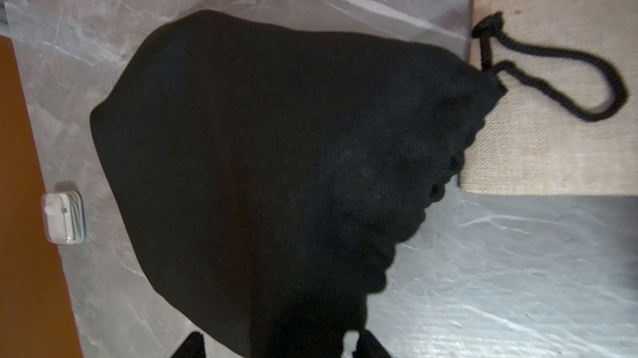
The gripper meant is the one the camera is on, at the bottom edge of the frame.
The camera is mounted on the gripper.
what sideways move puts the gripper in line with the beige cloth bag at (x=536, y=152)? (in cm) The side offset from the fingertips to the beige cloth bag works out to 11.7 cm right.
What's the approach-axis offset to the beige cloth bag from the fingertips? (in cm) To be level with the beige cloth bag, the gripper must still advance 5.2 cm.
On the wrist camera, does the arm need to shift up or down to be pointed dead at the beige cloth bag? To aim directly at the beige cloth bag, the end effector must shift, in its own camera frame, up.
